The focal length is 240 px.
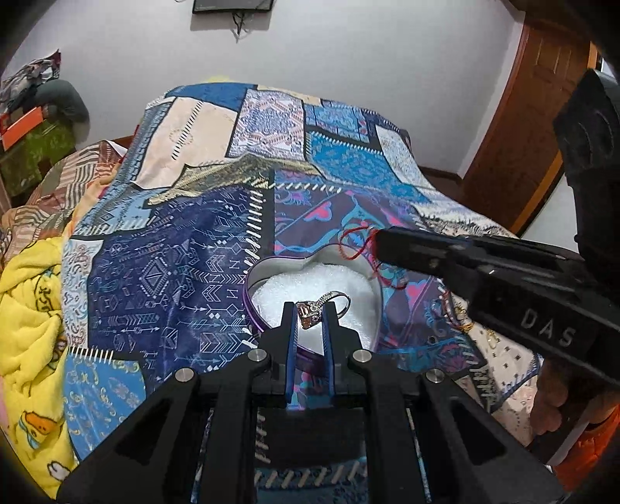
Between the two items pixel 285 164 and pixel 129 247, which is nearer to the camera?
pixel 129 247

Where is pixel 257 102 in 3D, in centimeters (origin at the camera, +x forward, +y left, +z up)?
(53.1, 14.1, 38.6)

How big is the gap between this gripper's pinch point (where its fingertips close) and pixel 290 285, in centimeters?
4.0

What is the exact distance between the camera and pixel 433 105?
130.0 centimetres

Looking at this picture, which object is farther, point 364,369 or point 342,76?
point 342,76

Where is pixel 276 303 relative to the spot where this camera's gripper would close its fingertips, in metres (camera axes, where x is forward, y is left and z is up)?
(0.024, 0.023, -0.001)

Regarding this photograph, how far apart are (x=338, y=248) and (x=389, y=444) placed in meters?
0.15

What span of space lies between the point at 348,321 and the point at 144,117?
57.9 cm

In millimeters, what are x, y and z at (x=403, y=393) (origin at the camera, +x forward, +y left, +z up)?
(59, -28, -43)

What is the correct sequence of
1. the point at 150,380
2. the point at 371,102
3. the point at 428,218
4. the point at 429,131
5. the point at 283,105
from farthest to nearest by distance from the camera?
the point at 429,131 > the point at 371,102 > the point at 283,105 > the point at 428,218 > the point at 150,380

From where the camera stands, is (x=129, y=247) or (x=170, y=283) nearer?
(x=170, y=283)

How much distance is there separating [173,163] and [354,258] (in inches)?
14.17

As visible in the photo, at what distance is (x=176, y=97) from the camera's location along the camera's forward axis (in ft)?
1.34

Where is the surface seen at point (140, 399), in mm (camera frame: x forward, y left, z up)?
(128, 140, -122)

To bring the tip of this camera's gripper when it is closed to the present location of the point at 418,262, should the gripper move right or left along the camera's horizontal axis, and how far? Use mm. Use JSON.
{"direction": "right", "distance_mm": 49}

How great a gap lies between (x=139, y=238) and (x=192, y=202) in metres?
0.07

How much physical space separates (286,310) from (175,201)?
0.20 meters

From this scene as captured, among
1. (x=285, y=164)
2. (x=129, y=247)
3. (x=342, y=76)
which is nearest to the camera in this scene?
(x=129, y=247)

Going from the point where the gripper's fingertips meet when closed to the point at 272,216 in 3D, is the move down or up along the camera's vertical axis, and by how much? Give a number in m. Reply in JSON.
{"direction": "up", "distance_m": 0.067}

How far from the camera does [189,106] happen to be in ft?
1.36

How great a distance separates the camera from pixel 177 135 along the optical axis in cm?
38.1

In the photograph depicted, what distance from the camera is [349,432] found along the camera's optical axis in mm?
116

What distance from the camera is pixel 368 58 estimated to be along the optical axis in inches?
39.84

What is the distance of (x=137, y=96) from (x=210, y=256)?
4.485 feet

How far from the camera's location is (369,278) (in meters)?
0.17

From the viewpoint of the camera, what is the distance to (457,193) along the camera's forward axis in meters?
1.74

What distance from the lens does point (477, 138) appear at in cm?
153.9
